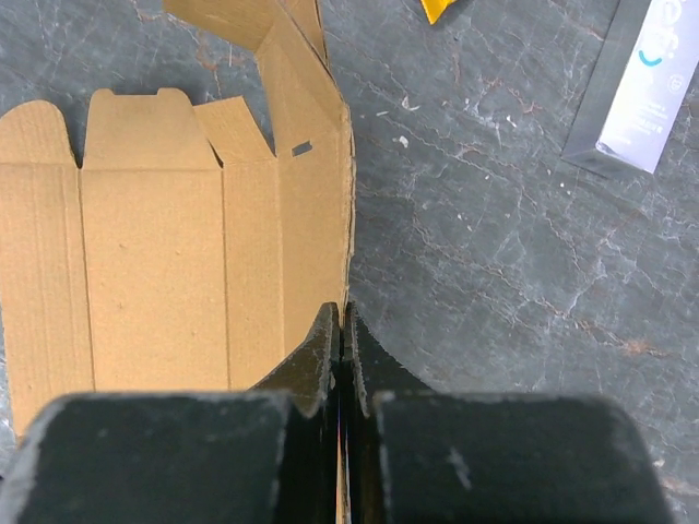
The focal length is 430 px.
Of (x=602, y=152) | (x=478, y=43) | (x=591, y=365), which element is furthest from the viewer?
(x=591, y=365)

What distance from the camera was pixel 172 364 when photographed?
28.0 cm

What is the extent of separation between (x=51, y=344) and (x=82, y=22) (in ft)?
0.67

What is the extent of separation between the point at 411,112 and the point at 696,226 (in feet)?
0.75

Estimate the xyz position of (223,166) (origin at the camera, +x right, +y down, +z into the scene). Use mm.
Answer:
(-78, -61, 269)

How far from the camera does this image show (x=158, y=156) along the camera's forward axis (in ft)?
0.86

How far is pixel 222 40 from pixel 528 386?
1.043ft

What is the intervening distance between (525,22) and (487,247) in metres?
0.15

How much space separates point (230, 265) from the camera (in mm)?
273

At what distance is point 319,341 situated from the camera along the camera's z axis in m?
0.11

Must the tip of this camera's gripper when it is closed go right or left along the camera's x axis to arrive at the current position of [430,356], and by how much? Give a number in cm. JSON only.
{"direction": "right", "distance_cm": 6.1}

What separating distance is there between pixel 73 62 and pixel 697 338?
47.6 cm

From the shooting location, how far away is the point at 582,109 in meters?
0.29

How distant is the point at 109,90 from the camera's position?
0.869ft

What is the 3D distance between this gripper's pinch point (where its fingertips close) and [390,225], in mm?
152

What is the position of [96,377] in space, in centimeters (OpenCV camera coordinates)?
(-16.5, 7.5, 27.7)

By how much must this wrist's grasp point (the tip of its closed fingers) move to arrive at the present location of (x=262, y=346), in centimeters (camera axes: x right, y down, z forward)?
(-5.3, 3.7, 13.1)

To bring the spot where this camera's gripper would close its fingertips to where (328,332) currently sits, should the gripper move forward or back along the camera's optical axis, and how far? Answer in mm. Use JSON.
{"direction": "back", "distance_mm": 34}

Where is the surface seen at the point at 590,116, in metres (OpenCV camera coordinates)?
(0.159, -0.096, 0.277)

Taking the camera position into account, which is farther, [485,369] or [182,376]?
[485,369]

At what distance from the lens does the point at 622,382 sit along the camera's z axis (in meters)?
0.32

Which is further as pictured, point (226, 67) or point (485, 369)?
point (485, 369)

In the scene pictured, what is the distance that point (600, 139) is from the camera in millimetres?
259

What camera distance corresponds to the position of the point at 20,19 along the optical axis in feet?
0.85

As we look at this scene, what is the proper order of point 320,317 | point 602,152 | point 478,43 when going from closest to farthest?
point 320,317 → point 602,152 → point 478,43

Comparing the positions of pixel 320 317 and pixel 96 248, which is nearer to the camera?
pixel 320 317

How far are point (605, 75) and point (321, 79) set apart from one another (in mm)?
219
